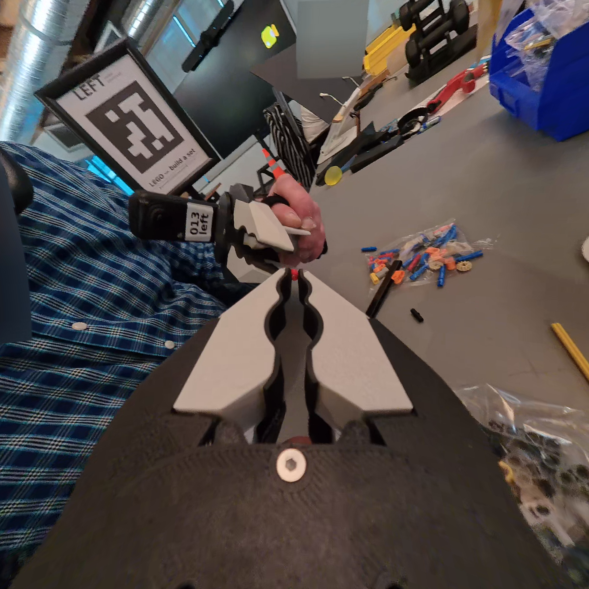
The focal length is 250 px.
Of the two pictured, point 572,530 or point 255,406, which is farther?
point 572,530

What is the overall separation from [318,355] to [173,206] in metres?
0.234

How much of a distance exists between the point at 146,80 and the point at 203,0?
499.9 centimetres

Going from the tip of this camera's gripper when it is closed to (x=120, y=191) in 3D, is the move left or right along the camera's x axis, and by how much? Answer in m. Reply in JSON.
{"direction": "left", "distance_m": 0.265}

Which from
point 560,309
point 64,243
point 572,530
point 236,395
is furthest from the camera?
point 64,243

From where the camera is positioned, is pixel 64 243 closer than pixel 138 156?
Yes

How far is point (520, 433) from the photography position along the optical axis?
0.139 m

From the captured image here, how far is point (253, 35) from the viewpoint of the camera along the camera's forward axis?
9.066ft

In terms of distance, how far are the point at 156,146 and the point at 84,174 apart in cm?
39.9

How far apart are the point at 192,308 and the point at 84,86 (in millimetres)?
624

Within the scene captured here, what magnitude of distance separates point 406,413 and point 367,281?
26.5 centimetres

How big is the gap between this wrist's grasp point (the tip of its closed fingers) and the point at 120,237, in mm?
277

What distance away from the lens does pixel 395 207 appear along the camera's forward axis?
397mm

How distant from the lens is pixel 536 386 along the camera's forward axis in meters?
0.155

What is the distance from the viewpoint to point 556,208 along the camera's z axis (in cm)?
22.8

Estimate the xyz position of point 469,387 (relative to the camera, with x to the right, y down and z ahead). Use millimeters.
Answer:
(124, 66, 175)

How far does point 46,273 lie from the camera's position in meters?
0.240

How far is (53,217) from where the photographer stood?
26.2 cm

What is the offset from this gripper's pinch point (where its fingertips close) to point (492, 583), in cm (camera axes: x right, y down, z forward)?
(2.9, 5.8, -11.6)

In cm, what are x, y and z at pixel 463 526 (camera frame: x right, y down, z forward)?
(2.9, 3.9, 4.2)

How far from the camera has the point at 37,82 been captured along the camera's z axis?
2916 mm

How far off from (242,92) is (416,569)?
4.150 m

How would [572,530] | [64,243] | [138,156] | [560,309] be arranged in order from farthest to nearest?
1. [138,156]
2. [64,243]
3. [560,309]
4. [572,530]

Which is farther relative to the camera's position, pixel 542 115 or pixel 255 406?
pixel 542 115

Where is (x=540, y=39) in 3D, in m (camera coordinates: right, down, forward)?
(0.300, -0.311, 0.301)

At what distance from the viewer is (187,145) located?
0.687 m

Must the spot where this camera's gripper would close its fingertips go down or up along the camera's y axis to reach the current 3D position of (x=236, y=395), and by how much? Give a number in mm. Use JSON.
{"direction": "down", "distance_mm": 42}
